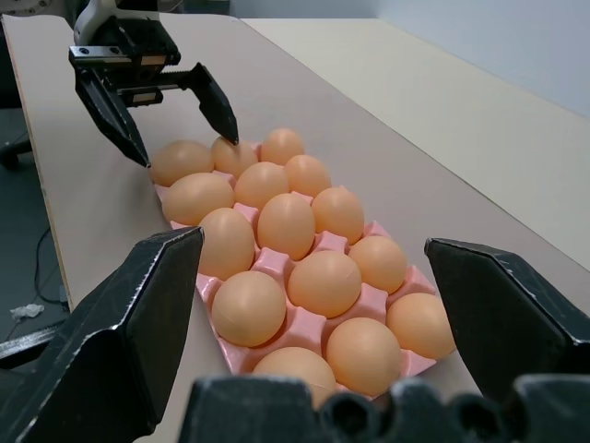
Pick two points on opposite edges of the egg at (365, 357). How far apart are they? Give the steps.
Real size ≈ 3.9 cm
Opposite edges: (346, 320), (382, 391)
Size in the image = √((382 - 346)² + (391 - 320)²) = 80 px
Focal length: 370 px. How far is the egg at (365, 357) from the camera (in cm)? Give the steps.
Depth = focal length · real size / size in the image = 370 · 3.9 / 80 = 18.0 cm
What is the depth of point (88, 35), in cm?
25.4
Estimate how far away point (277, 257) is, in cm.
22.9
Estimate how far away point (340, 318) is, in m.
0.213
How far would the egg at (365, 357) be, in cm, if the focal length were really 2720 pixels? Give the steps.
Depth = focal length · real size / size in the image = 2720 · 3.9 / 80 = 132.6 cm
